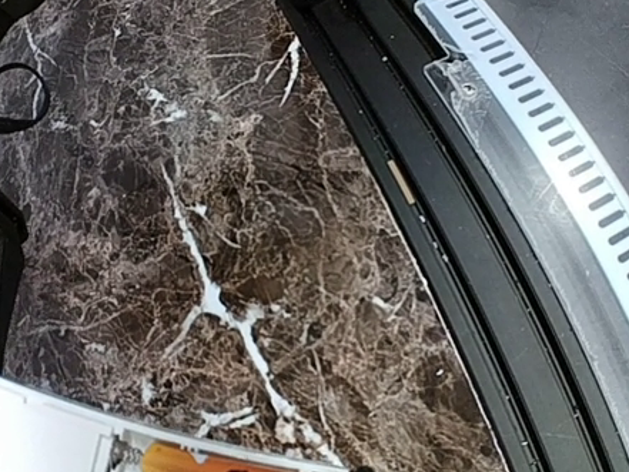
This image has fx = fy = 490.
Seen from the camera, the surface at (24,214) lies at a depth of 0.327 m.
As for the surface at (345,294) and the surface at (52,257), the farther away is the surface at (52,257).
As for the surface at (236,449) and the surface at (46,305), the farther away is the surface at (46,305).
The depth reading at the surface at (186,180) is 0.302 m.
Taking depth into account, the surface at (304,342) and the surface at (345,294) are 0.034 m apart.
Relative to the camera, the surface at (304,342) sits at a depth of 0.254 m.
